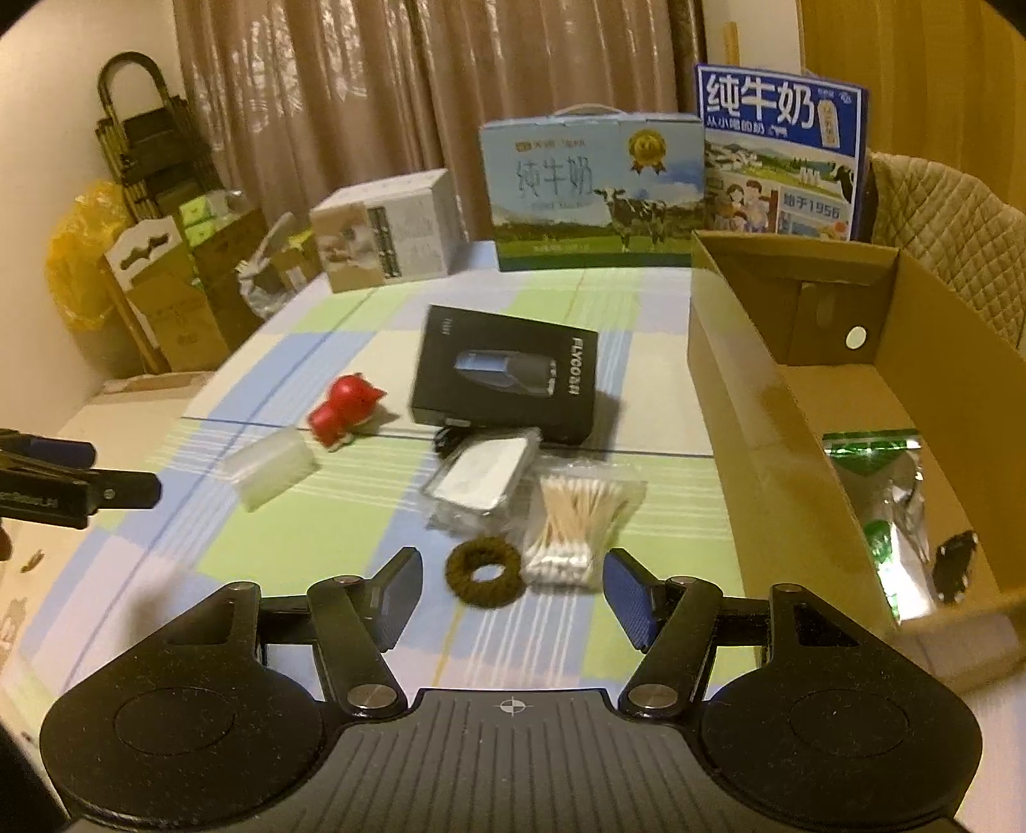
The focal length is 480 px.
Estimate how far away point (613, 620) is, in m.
0.25
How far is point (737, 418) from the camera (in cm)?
25.6
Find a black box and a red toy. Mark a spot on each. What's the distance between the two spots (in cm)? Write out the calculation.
Black box: at (486, 368), depth ≈ 32.3 cm
Red toy: at (351, 403), depth ≈ 38.7 cm
Offset in the image plane ≈ 11.8 cm
Depth offset = 38.7 - 32.3 = 6.4 cm
Straight-line distance = √(offset in the image plane² + depth offset²) = √(11.8² + 6.4²) = 13.4 cm
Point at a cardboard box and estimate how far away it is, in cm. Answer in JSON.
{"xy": [578, 189], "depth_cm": 52.3}
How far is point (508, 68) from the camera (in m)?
1.11
